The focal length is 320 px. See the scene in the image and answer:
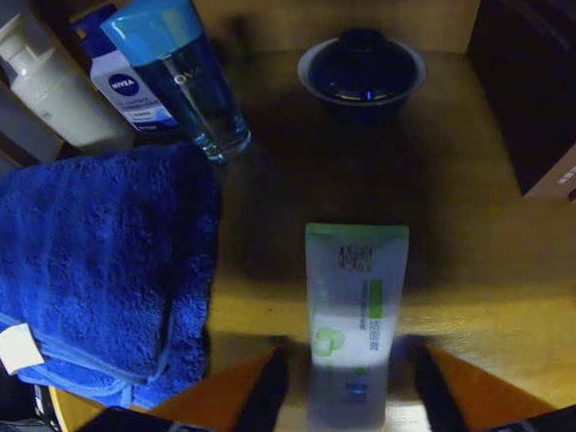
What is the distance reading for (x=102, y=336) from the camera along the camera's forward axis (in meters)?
0.121

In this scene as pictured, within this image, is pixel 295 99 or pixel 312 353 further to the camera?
pixel 295 99

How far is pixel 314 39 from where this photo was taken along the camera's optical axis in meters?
0.236

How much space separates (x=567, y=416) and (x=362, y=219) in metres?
0.151

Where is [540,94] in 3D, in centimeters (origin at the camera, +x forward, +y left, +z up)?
(11.9, -12.6, 7.6)

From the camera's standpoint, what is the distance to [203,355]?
161mm

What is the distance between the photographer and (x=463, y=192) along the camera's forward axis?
17.1cm

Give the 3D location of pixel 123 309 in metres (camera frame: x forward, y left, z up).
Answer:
(0.126, 0.075, -0.045)

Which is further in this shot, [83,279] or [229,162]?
[229,162]

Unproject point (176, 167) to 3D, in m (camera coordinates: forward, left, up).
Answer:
(0.165, 0.060, 0.029)

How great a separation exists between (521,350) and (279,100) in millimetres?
250

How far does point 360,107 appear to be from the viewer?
169mm

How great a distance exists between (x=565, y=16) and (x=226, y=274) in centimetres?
23.5

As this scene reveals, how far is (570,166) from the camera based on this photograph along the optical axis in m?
0.116

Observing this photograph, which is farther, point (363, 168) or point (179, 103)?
point (363, 168)

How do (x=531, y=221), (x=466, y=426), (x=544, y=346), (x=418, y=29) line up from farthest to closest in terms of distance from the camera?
1. (x=418, y=29)
2. (x=531, y=221)
3. (x=544, y=346)
4. (x=466, y=426)

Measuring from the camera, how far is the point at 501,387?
81 mm

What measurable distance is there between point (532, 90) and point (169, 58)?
0.188 metres

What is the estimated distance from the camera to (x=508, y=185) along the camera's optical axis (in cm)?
16.5

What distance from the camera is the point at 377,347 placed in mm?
138

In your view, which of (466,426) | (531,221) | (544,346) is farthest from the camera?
(531,221)

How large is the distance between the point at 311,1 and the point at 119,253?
23.2cm

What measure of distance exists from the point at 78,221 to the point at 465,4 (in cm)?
29.9
